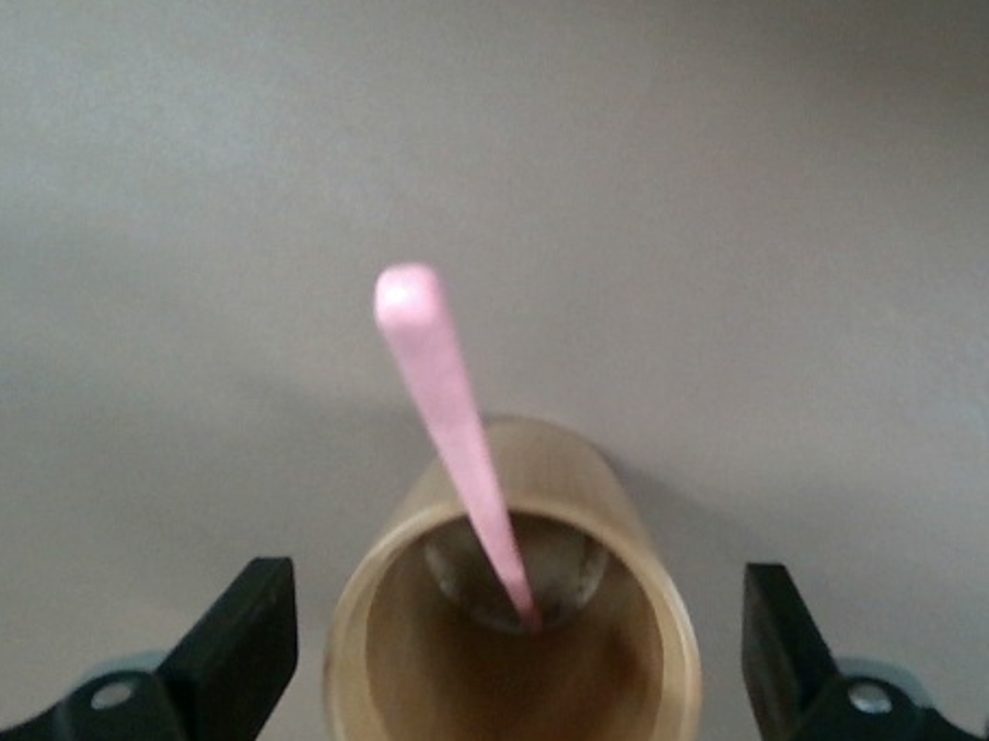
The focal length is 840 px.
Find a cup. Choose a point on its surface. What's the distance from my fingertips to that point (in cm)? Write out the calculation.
Where the fingertips would meet: at (527, 588), depth ≈ 16.4 cm
Cup: at (454, 703), depth ≈ 23.1 cm
Forward = object depth - fingertip depth = 23.1 - 16.4 = 6.7 cm
Right of the fingertips ≈ -2.5 cm
Down from the fingertips ≈ 5.6 cm
Straight-line distance = sqrt(forward^2 + right^2 + down^2) = sqrt(6.7^2 + (-2.5)^2 + 5.6^2) = 9.1 cm
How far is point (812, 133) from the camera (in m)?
0.313
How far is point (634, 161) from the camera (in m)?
0.309
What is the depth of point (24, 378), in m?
0.295
